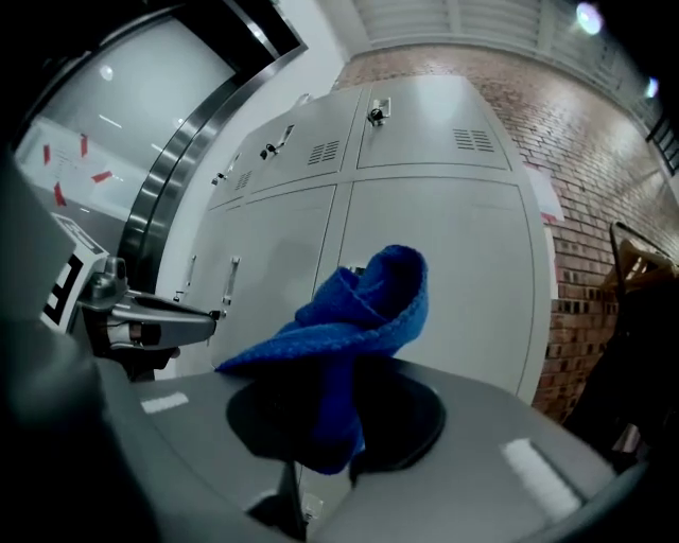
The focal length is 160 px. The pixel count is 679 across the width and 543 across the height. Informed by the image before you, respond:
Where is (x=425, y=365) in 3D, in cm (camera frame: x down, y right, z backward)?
(10.8, 9.7, -15.5)

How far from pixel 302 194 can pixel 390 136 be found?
0.208 m

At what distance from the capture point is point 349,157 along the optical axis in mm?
271

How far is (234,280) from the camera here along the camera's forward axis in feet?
1.031

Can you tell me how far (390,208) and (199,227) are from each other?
2.222 feet

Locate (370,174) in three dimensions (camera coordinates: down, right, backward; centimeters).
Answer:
(-16.2, 5.0, -24.3)

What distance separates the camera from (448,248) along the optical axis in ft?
0.572

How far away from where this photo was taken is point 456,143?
19.5cm

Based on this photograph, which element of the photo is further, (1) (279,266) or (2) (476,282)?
(1) (279,266)

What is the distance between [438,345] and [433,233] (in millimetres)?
135

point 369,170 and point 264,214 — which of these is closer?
point 369,170

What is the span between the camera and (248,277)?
29.7cm

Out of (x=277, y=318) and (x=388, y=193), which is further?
(x=277, y=318)

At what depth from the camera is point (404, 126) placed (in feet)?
0.795

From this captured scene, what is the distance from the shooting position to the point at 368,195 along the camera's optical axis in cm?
23.4

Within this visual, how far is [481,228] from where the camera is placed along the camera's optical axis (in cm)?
16.2

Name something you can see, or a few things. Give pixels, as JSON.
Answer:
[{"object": "cloth", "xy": [354, 313]}]

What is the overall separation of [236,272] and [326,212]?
0.782 feet
